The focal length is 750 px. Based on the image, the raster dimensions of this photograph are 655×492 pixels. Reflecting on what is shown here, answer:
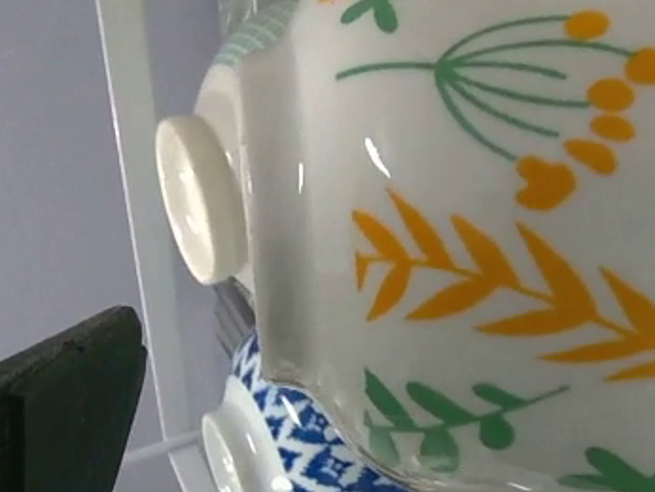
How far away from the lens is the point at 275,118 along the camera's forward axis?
0.257ft

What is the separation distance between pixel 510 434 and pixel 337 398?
19 millimetres

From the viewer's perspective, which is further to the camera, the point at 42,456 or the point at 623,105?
the point at 42,456

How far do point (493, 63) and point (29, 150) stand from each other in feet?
1.594

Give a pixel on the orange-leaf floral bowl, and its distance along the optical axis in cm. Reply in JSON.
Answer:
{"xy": [529, 182], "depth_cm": 6.8}

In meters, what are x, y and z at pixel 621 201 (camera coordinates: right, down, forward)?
(0.027, -0.004, 0.067)

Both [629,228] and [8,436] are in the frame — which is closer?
[629,228]

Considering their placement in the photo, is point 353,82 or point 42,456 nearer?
point 353,82

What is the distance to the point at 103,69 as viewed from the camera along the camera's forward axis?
0.497 m

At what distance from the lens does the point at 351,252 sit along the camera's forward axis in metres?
0.075

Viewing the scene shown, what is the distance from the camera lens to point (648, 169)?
6.6cm

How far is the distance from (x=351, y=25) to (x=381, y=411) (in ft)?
0.132

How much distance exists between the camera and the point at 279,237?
0.261 ft

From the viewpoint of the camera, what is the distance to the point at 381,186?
0.072 m

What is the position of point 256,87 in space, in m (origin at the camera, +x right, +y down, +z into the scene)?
(-0.007, -0.017, 0.080)

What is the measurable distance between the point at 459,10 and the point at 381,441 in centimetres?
4.6

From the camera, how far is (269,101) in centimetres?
7.9

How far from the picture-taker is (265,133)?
0.079m
